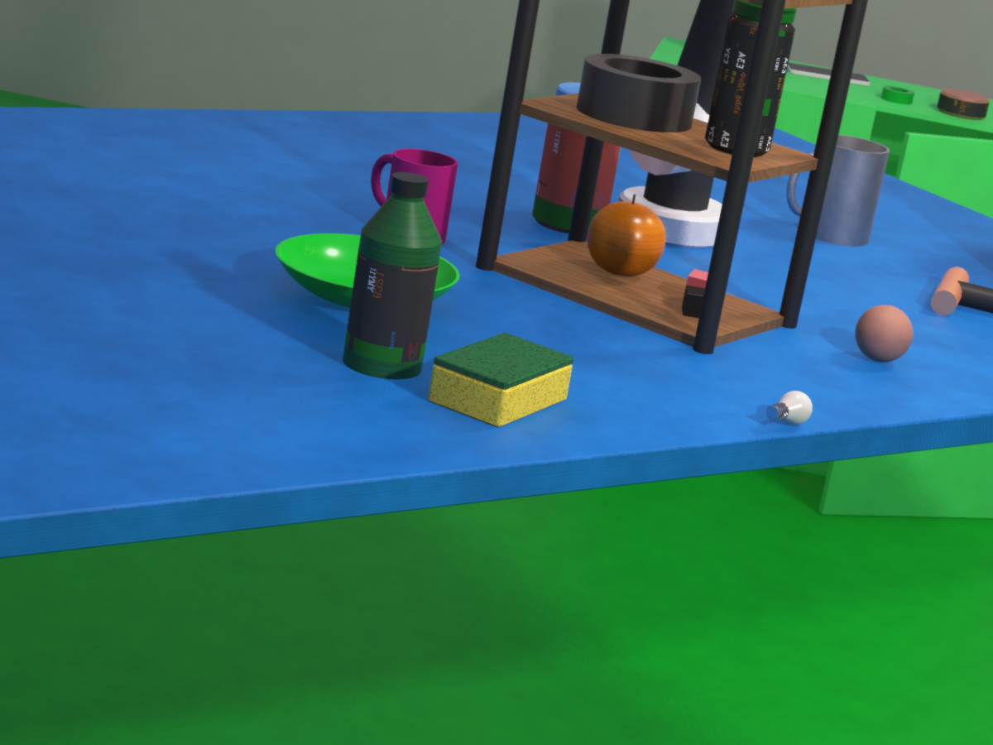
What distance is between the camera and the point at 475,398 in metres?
1.66

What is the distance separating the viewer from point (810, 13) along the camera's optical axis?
507.3 centimetres

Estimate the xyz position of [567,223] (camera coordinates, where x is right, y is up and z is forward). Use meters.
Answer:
(0.075, 0.158, 2.232)

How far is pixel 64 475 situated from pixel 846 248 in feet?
3.87

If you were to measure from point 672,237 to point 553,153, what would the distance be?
0.16 m

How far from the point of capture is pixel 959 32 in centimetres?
502.5

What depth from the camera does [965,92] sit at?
3626mm

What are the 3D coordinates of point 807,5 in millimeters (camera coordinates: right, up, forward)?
(277, 328, 1875)

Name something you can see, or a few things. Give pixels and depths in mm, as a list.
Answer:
- sponge (500, 379): 1652 mm
- mug (848, 192): 2363 mm

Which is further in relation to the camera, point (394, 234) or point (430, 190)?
point (430, 190)

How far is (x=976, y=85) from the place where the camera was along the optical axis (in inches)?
199.02

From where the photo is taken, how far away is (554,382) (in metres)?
1.72

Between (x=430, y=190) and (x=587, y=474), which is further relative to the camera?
(x=430, y=190)

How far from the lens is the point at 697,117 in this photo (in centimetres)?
222.1

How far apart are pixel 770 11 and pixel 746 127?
104mm

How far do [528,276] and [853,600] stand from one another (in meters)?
1.42

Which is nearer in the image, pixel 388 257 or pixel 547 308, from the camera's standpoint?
pixel 388 257

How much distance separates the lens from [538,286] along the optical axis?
6.680ft
